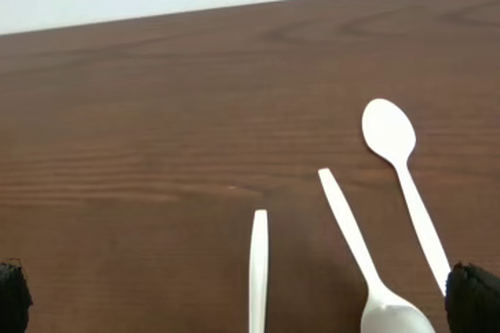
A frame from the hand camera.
Does the right half of the photo contain more or less of the white handle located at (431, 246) than the left half?

more

Which thirds line would the white handle have to cross the centre of the frame to reach: right or left?

left

